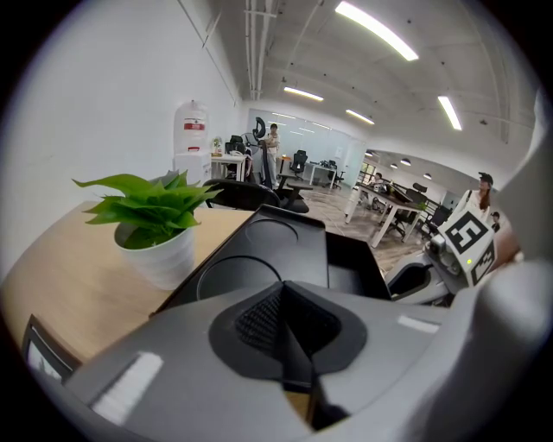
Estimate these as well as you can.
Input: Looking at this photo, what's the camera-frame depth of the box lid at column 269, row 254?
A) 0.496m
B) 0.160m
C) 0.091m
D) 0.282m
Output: B
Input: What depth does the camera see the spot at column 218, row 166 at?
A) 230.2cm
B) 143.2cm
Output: A
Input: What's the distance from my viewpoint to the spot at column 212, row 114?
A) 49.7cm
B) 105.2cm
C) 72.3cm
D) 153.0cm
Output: D
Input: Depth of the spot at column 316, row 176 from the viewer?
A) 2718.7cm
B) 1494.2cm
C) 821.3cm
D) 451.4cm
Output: D
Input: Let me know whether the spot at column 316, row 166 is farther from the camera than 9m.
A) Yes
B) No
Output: B
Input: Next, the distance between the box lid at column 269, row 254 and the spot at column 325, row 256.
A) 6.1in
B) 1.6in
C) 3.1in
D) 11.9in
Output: C
